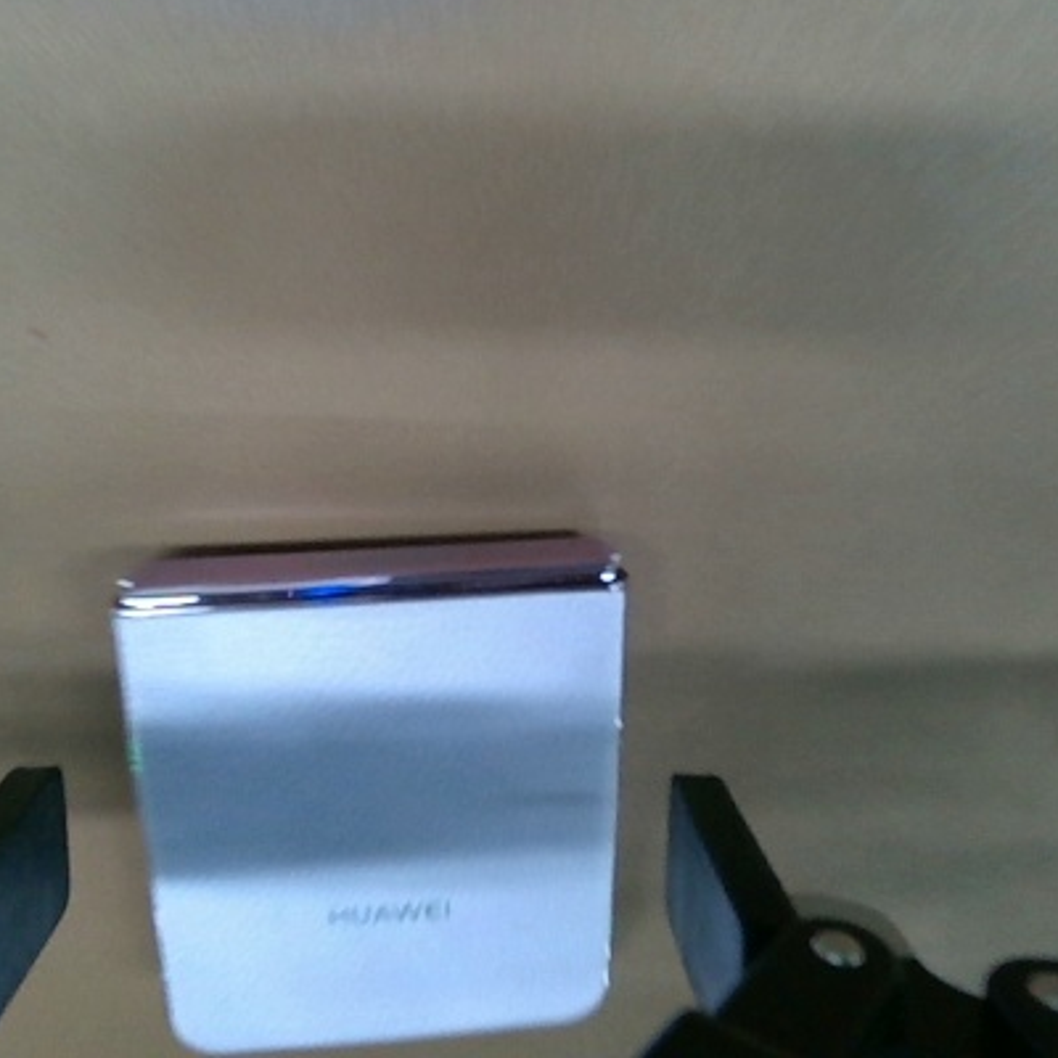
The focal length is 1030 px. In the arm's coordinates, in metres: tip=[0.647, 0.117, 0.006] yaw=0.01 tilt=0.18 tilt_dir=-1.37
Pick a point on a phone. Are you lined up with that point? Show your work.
Phone: pixel (368, 810)
Spot straight below the gripper: (378, 799)
Offset right in the image: about -0.002 m
Offset up in the image: about 0.001 m
Image right, in the arm's axes = (cos(yaw), sin(yaw)) = (cos(0.01), sin(0.01)) = (1.000, 0.010)
Image up, in the arm's axes = (-sin(yaw), cos(yaw)) = (-0.010, 1.000)
Move = offset right * image right + offset up * image up = -0.002 * (1.000, 0.010) + 0.001 * (-0.010, 1.000) = (-0.002, 0.001) m
Target = tip + move = (0.647, 0.117) + (-0.002, 0.001) = (0.645, 0.118) m
Distance to move = sqrt((-0.002)^2 + 0.001^2) = 0.002 m
Lined up (within 0.02 m)? 0.002 < 0.02, so yes
